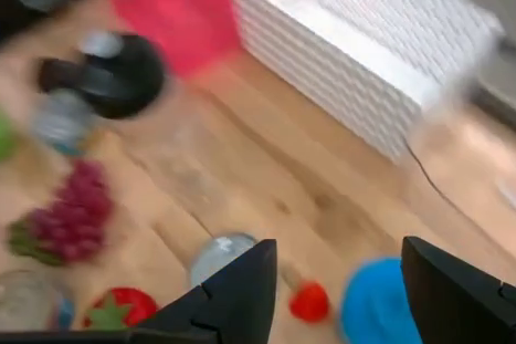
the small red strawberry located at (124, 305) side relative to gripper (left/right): left
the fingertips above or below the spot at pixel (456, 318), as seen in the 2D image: above
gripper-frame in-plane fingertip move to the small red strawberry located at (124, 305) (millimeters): 185 left / 155 down
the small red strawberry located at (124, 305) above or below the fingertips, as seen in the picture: below
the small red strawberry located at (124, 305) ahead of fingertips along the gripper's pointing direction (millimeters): 178
